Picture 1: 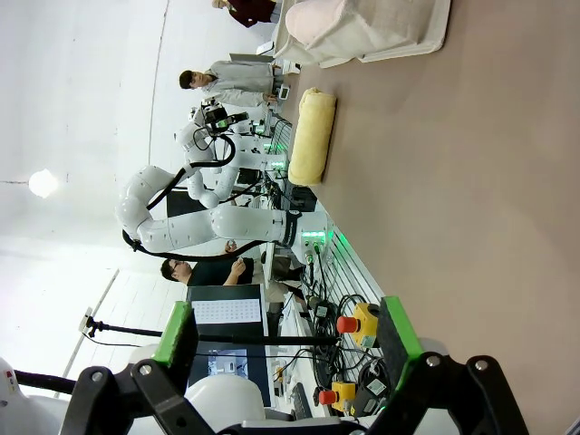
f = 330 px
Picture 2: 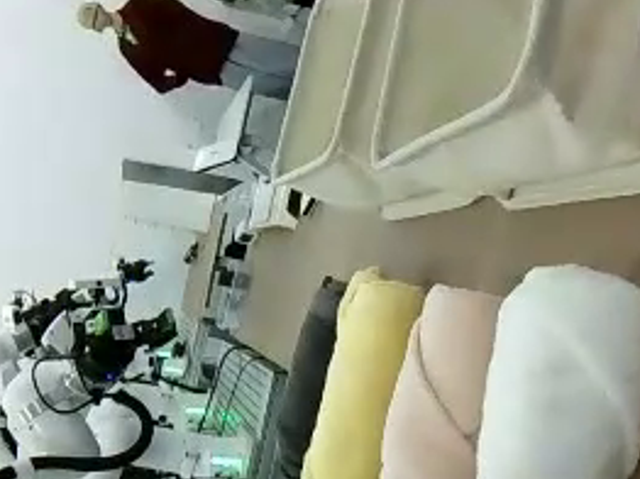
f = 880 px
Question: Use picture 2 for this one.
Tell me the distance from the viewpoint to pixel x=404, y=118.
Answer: Depth: 674 mm.

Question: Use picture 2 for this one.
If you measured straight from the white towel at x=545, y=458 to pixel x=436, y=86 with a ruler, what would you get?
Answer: 338 mm or so.

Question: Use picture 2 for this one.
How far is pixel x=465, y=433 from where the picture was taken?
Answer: The depth is 571 mm.

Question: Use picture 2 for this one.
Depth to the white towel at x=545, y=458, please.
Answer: 426 mm, roughly.

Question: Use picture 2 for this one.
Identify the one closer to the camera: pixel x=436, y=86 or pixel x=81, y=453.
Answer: Closer: pixel x=436, y=86

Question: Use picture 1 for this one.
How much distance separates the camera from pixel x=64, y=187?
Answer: Close to 4032 mm.

